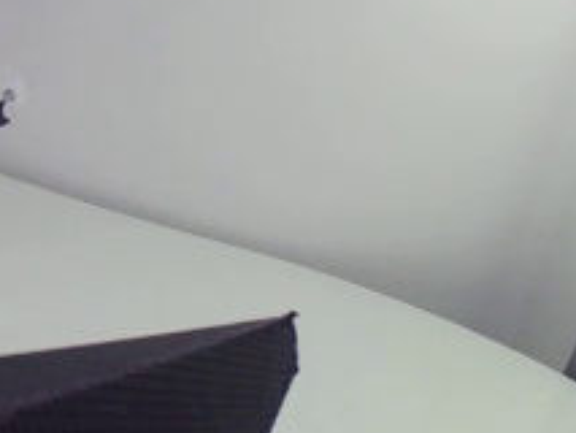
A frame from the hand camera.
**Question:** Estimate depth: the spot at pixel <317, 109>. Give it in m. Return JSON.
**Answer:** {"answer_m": 0.799}

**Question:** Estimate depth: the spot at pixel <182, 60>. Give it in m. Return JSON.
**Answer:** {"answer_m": 0.763}

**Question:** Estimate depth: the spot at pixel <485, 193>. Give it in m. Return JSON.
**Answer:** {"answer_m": 0.859}

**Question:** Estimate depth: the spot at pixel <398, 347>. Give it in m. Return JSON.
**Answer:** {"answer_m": 0.663}

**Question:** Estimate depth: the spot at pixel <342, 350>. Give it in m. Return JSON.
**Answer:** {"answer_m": 0.619}

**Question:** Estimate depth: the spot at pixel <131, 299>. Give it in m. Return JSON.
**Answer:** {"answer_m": 0.587}

